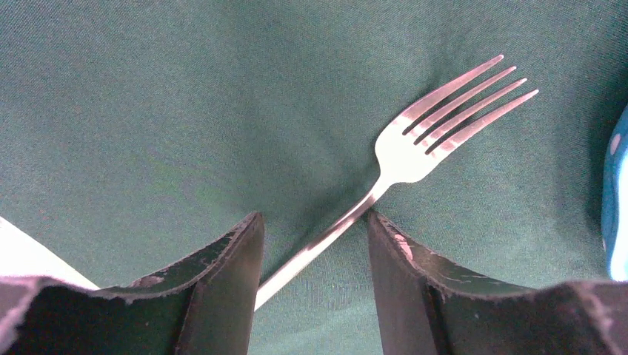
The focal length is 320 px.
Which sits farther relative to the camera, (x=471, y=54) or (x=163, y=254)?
(x=163, y=254)

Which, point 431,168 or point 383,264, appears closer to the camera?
point 383,264

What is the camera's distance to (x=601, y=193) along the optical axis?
0.131 m

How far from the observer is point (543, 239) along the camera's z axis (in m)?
0.144

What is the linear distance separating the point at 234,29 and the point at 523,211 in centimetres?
14.0

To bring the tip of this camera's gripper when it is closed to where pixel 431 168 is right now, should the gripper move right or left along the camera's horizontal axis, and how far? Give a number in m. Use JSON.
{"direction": "right", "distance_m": 0.049}

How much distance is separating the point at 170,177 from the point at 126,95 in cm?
3.9

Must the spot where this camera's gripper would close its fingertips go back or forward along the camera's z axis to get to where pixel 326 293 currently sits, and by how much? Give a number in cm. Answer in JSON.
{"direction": "forward", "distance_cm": 2.3}

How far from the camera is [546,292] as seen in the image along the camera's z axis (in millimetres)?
38

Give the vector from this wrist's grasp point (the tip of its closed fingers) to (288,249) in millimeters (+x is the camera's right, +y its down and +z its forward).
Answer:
(-13, 17, 11)

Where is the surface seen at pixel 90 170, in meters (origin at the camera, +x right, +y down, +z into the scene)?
(-0.107, -0.004, 0.149)

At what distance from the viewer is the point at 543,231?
14.2 centimetres

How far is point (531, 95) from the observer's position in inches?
4.60

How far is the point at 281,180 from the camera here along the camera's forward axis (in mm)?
143

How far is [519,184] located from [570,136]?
1.00 inches

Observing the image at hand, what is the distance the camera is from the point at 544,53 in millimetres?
110

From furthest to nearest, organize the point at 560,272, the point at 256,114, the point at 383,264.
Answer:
the point at 560,272, the point at 256,114, the point at 383,264

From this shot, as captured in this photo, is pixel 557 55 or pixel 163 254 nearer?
pixel 557 55

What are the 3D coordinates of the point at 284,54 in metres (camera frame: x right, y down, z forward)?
(-0.013, -0.046, 0.118)

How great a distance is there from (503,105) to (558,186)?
0.045m

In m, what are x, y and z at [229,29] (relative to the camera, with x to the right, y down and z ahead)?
(-0.032, -0.054, 0.116)

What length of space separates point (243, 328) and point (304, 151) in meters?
0.070

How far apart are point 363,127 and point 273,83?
0.129 feet

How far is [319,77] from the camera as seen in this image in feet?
0.396

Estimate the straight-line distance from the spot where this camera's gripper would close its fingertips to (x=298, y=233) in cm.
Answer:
1.3

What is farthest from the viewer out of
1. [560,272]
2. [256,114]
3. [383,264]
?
[560,272]

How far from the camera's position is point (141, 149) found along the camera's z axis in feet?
0.464
